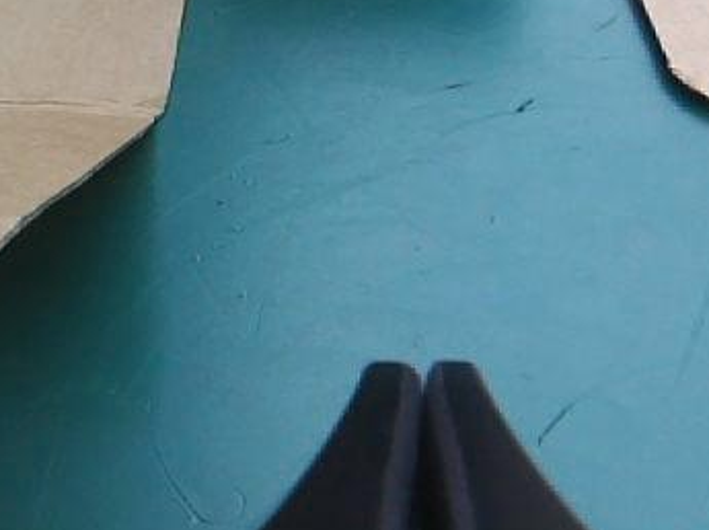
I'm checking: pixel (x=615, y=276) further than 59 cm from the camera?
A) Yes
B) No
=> B) No
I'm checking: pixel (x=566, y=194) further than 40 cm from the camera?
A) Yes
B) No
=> B) No
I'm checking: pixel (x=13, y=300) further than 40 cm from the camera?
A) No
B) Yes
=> A) No
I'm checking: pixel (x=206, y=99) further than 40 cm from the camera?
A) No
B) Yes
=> A) No
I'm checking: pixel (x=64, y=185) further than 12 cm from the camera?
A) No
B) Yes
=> B) Yes
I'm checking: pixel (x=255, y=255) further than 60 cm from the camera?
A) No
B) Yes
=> A) No
